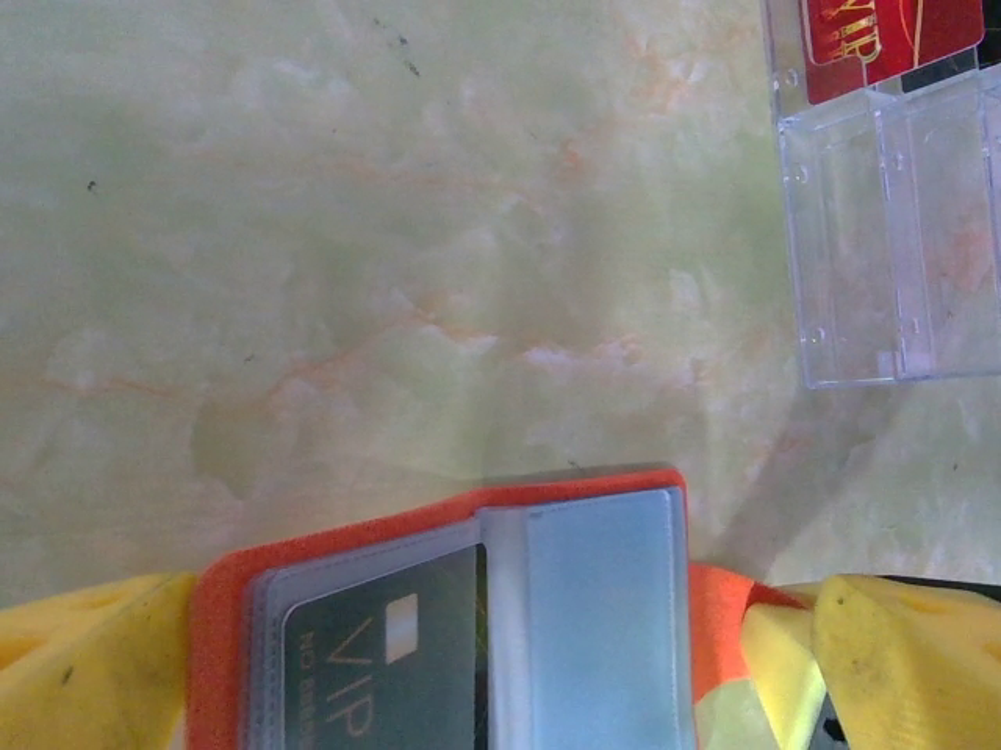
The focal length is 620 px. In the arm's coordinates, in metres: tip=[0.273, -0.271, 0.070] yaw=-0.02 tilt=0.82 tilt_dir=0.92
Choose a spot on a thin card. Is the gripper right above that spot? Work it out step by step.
Thin card: at (383, 671)
Going straight down, the gripper lands at: (397, 531)
Offset right in the image ≈ -0.005 m
Offset up in the image ≈ -0.025 m
Image right, in the arm's axes = (cos(yaw), sin(yaw)) = (cos(-0.02), sin(-0.02)) = (1.000, -0.020)
Image up, in the arm's axes = (-sin(yaw), cos(yaw)) = (0.020, 1.000)
Move = offset right * image right + offset up * image up = -0.005 * (1.000, -0.020) + (-0.025) * (0.020, 1.000) = (-0.005, -0.025) m
New position = tip + move = (0.273, -0.271) + (-0.005, -0.025) = (0.268, -0.296) m
Distance to move = sqrt((-0.005)^2 + (-0.025)^2) = 0.025 m
Lined up (within 0.02 m)? 0.025 >= 0.02, so no
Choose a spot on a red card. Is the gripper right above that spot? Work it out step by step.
Red card: at (861, 42)
Going straight down, the gripper lands at: (397, 531)
Offset right in the image ≈ 0.166 m
Offset up in the image ≈ 0.166 m
Image right, in the arm's axes = (cos(yaw), sin(yaw)) = (cos(-0.02), sin(-0.02)) = (1.000, -0.020)
Image up, in the arm's axes = (-sin(yaw), cos(yaw)) = (0.020, 1.000)
Move = offset right * image right + offset up * image up = 0.166 * (1.000, -0.020) + 0.166 * (0.020, 1.000) = (0.169, 0.163) m
New position = tip + move = (0.273, -0.271) + (0.169, 0.163) = (0.442, -0.108) m
Distance to move = sqrt(0.169^2 + 0.163^2) = 0.235 m
Lined up (within 0.02 m)? 0.235 >= 0.02, so no
